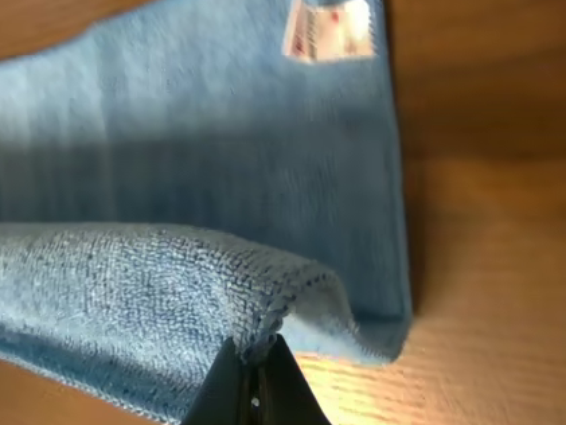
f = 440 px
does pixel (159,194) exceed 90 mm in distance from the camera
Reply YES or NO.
YES
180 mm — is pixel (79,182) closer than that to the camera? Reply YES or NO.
NO
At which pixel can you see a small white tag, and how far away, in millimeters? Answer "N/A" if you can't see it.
(327,27), 166 mm
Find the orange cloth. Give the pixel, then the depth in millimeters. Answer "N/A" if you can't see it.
N/A
